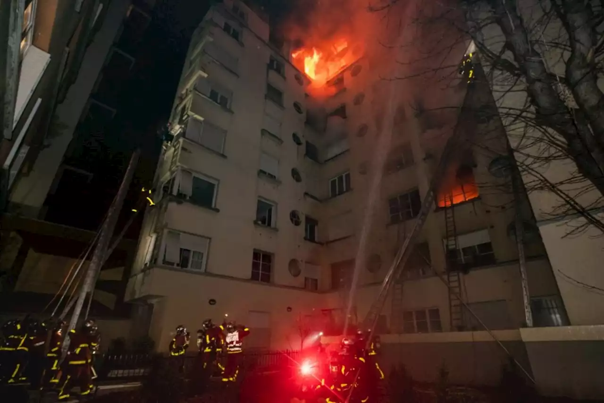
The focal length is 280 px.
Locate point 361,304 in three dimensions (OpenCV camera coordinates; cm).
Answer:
(306, 529, 1467)

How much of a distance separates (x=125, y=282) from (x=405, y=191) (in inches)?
591

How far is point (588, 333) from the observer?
17.9ft

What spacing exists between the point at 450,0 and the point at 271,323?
14.3 meters

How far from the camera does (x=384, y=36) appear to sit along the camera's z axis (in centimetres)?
1984

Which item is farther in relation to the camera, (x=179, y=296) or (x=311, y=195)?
(x=311, y=195)

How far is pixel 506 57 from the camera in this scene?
8719mm

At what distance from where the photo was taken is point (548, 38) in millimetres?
7859

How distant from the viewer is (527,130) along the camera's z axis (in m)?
7.18

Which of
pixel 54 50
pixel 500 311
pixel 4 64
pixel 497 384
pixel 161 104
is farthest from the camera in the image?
pixel 161 104

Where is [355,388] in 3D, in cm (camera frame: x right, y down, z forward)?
(118, 416, 634)

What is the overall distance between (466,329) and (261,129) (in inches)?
576

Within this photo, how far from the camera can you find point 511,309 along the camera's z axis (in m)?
10.3

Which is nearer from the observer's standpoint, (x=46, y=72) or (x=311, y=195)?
(x=46, y=72)

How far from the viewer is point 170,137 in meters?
14.4

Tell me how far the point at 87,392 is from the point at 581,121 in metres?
11.8

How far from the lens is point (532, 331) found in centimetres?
612

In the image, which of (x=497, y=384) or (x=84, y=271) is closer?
(x=497, y=384)

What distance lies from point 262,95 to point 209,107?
15.5ft

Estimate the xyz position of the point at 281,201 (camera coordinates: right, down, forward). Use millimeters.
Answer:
(-1219, 0, 17266)

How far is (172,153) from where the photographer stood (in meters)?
14.3

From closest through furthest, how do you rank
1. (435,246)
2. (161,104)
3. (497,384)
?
(497,384) < (435,246) < (161,104)

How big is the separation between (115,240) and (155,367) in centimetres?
751
